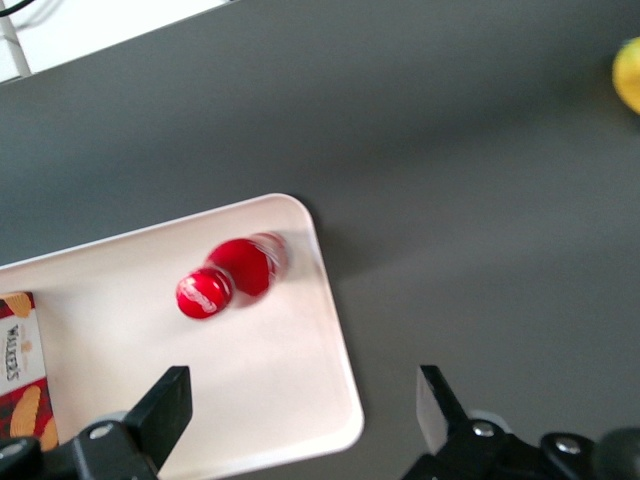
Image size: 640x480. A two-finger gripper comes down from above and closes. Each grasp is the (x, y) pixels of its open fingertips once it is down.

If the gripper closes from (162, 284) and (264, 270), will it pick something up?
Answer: Yes

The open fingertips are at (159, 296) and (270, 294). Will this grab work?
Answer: Yes

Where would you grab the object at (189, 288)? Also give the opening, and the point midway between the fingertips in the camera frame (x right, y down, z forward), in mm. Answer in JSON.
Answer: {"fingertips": [[211, 242], [247, 314]], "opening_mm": 57, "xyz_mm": [-67, 27, 273]}

